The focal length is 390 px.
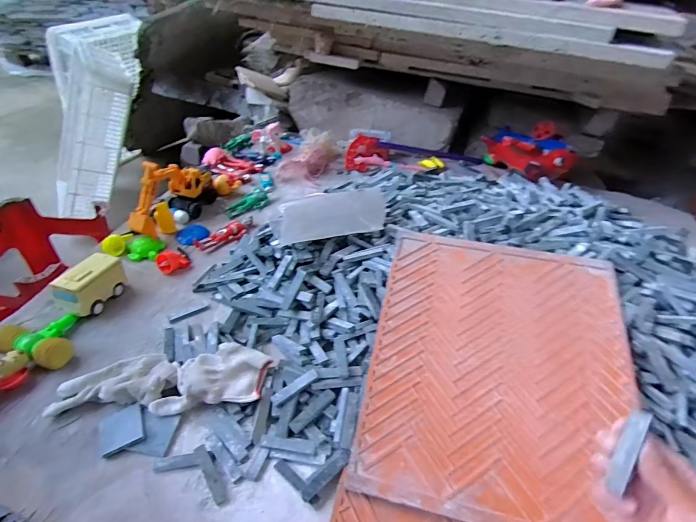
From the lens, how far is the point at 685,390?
495 millimetres

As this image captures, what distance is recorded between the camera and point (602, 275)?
556 millimetres

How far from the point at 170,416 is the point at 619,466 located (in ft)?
1.483

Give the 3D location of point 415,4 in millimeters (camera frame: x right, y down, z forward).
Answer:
(116, -447, 693)

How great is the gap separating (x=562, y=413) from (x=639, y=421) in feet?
0.520

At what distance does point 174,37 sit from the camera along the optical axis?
1.116 meters

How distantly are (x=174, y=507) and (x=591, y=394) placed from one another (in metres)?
0.476

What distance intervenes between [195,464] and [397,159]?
824mm

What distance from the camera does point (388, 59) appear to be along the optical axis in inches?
37.11

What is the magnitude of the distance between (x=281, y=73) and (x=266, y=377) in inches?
41.09

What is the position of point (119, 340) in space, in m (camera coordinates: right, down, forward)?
(-0.328, 0.114, 0.553)

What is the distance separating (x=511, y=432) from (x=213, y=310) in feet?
1.428

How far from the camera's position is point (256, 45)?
46.51 inches

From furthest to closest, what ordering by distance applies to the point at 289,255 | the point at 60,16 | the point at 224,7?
1. the point at 60,16
2. the point at 224,7
3. the point at 289,255

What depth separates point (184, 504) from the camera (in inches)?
16.25

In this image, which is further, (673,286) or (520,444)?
(673,286)

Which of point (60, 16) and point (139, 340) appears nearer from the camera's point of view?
point (139, 340)

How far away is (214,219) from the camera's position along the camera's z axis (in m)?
0.778

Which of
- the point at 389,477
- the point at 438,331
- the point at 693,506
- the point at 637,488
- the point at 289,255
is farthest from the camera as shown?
the point at 289,255

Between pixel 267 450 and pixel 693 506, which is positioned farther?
pixel 267 450

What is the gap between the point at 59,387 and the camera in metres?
0.463

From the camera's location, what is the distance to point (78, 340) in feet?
1.743

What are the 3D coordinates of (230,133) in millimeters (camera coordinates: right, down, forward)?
(-368, -397, 1210)
